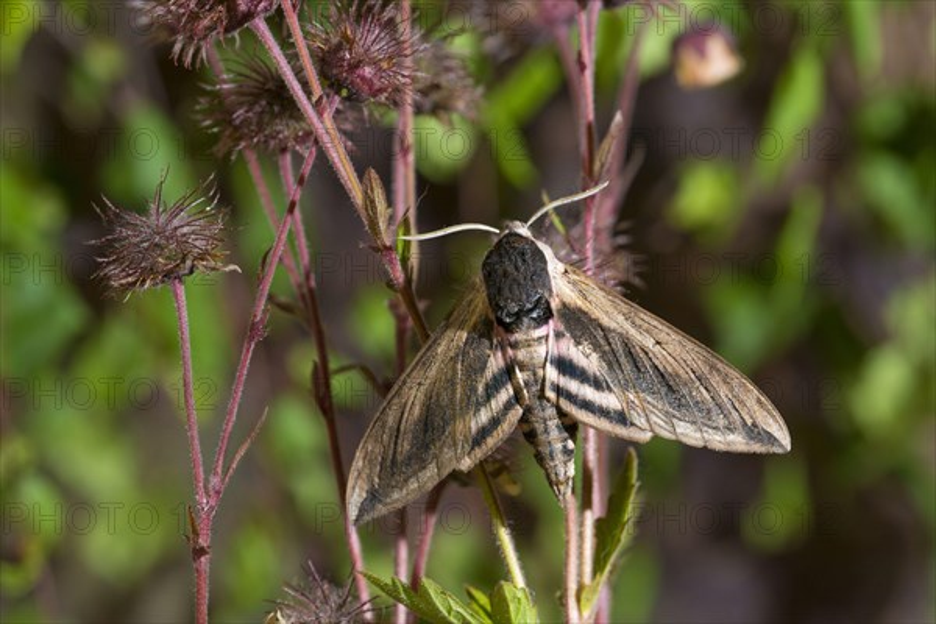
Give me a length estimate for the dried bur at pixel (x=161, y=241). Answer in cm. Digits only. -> 2.3
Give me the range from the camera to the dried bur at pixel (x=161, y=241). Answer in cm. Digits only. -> 30.4
